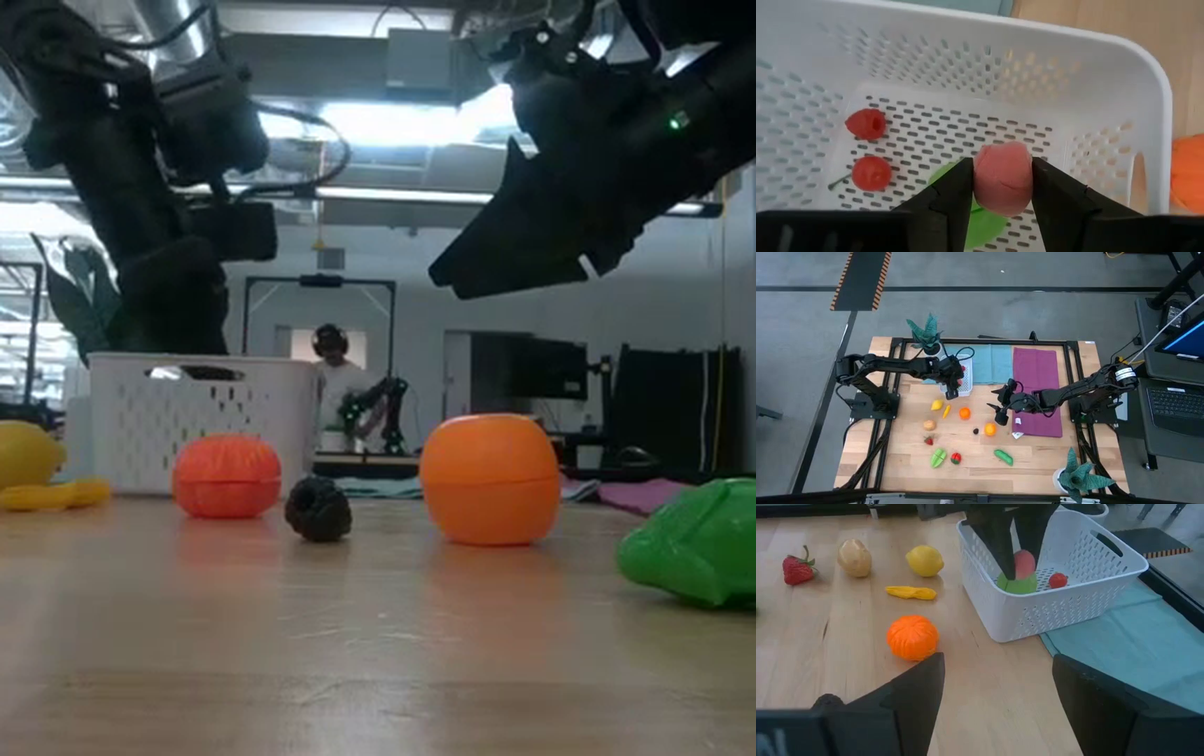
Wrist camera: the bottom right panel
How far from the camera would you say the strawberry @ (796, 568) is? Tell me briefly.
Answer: Somewhere near 29.0 centimetres.
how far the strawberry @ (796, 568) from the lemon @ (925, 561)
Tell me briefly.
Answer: Roughly 16.3 centimetres in a straight line.
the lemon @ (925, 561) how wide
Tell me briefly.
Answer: 4.7 centimetres
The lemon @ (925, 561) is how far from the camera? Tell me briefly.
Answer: Somewhere near 31.3 centimetres.
